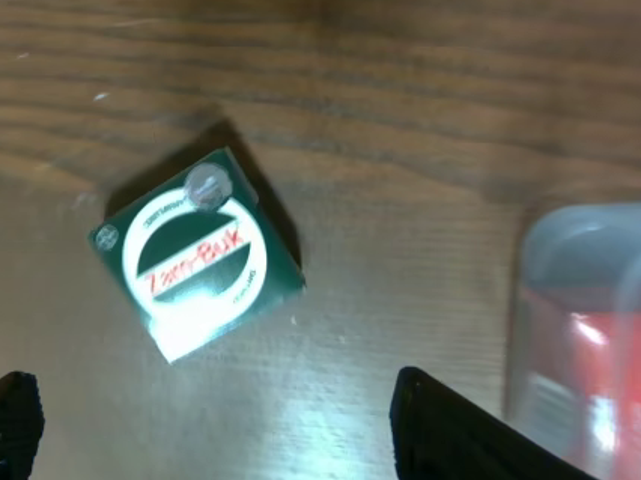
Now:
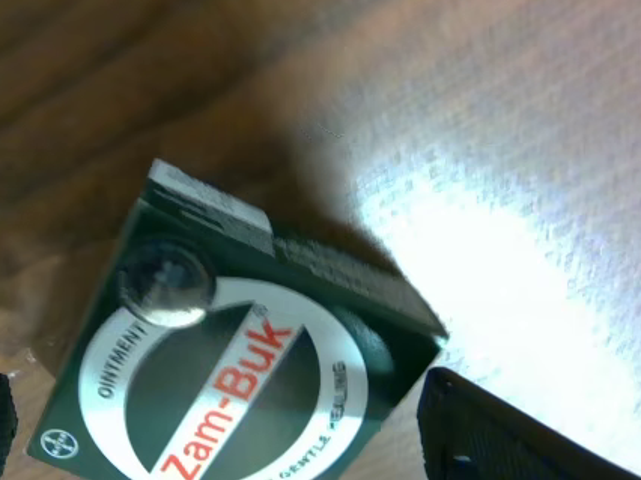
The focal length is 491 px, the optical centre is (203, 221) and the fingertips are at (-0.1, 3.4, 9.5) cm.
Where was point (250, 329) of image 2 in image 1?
[228, 229]
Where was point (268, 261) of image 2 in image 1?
[252, 207]
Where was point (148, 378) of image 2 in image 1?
[169, 227]
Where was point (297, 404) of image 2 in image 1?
[224, 279]
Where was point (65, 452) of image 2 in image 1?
[105, 244]
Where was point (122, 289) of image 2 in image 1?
[189, 178]
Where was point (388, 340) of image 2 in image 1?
[280, 272]
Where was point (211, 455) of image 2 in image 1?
[171, 284]
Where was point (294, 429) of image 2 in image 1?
[215, 292]
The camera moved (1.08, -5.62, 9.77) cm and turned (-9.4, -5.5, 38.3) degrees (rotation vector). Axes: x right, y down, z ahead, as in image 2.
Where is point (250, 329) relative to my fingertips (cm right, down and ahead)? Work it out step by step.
Match in image 1: (228, 229)
Lens distortion: small
Corrected for the turn = (228, 229) rotated by (9.4, 5.5, -38.3) degrees = (246, 120)
Parallax in y = 120 − 329 = -209 px
Pixels from centre = 120 − 221 = -101 px
Depth = (focal length × move down − pixels from centre × move ahead) ÷ parallax = (491 × (-5.62) − (-101) × 9.77) ÷ (-209) = (-2759.42 − (-986.77)) ÷ (-209) = -1772.65 ÷ (-209) = 8.5 cm
Right of the camera = (x − centre x) × depth ÷ focal length = (250 − 203) × 8.5 ÷ 491 = 0.8 cm
Down from the camera = (y − centre y) × depth ÷ focal length = (329 − 221) × 8.5 ÷ 491 = 1.9 cm
From the fingertips = (right, down, depth) − fingertips = (0.8, 1.9, 8.5) − (-0.1, 3.4, 9.5) = (0.9, -1.5, -1.0) cm
Between the fingers? no
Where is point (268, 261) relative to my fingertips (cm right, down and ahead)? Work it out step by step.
Match in image 1: (252, 207)
Lens distortion: small
Corrected for the turn = (252, 207) rotated by (9.4, 5.5, -38.3) degrees = (252, 86)
Parallax in y = 86 − 261 = -175 px
Pixels from centre = 86 − 221 = -135 px
Depth = (focal length × move down − pixels from centre × move ahead) ÷ parallax = (491 × (-5.62) − (-135) × 9.77) ÷ (-175) = (-2759.42 − (-1318.95)) ÷ (-175) = -1440.47 ÷ (-175) = 8.2 cm
Right of the camera = (x − centre x) × depth ÷ focal length = (268 − 203) × 8.2 ÷ 491 = 1.1 cm
Down from the camera = (y − centre y) × depth ÷ focal length = (261 − 221) × 8.2 ÷ 491 = 0.7 cm
From the fingertips = (right, down, depth) − fingertips = (1.1, 0.7, 8.2) − (-0.1, 3.4, 9.5) = (1.2, -2.7, -1.3) cm
Between the fingers? no
